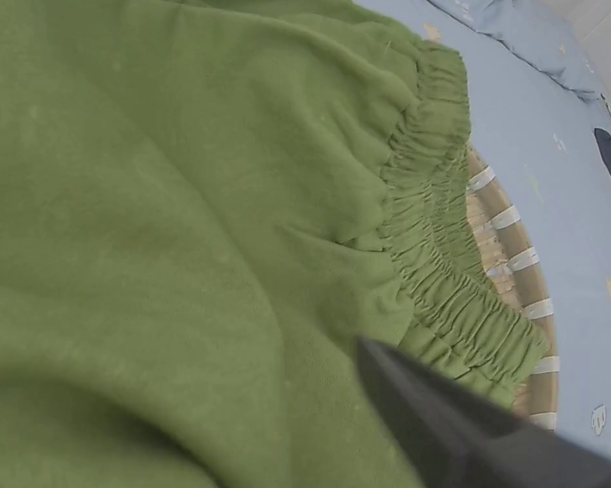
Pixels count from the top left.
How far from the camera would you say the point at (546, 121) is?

50.3 centimetres from the camera.

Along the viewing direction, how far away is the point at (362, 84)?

I'd estimate 12.8 centimetres.

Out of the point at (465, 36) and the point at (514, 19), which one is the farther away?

Looks like the point at (514, 19).

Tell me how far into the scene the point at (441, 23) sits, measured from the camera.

Roughly 43.5 centimetres from the viewpoint.

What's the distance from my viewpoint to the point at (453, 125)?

I'd say 13.9 centimetres.

